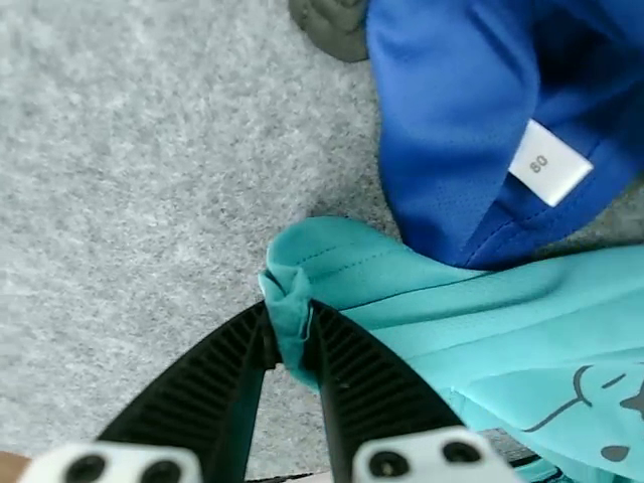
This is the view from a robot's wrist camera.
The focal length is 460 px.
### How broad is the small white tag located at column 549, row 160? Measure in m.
0.017 m.

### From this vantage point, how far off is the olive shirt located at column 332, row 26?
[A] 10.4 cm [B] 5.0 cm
A

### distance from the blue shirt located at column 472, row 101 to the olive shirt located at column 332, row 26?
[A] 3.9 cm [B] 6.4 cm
A

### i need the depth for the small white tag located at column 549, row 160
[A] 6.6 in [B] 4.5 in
B

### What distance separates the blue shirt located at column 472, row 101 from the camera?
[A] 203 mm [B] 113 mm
B

